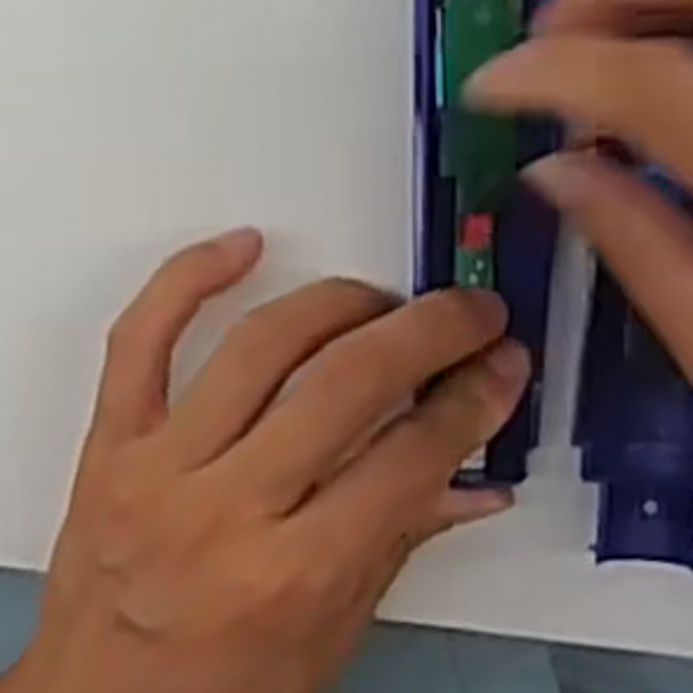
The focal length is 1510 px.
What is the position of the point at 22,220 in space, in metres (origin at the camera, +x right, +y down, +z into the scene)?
(-0.090, -0.035, 0.421)

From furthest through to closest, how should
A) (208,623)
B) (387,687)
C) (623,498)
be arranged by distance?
(387,687) → (623,498) → (208,623)

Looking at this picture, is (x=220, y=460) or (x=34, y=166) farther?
(x=34, y=166)

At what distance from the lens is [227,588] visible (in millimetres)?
329

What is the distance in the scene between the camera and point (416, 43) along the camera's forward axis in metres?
0.361

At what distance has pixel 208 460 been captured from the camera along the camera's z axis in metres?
0.338

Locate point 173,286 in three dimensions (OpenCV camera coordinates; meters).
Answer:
(-0.041, -0.014, 0.364)

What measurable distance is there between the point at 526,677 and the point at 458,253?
155 millimetres

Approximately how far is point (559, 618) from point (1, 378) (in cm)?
16.8

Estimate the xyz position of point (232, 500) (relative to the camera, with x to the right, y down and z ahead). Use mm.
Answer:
(-25, 34, 332)

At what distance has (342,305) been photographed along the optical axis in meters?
0.351

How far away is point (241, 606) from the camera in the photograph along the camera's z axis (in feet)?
1.078

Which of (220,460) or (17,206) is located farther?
(17,206)

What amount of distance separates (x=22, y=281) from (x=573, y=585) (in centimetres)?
17.2

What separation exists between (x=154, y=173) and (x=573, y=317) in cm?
12.5

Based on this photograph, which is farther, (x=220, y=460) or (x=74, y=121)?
(x=74, y=121)

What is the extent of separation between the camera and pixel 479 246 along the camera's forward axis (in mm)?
372

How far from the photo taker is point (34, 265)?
1.388 ft

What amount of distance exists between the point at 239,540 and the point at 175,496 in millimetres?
20

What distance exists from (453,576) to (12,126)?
0.171m

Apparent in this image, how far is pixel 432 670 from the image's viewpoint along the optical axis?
0.470 m

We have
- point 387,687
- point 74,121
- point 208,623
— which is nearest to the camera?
point 208,623

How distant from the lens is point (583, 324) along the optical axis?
37.1 centimetres
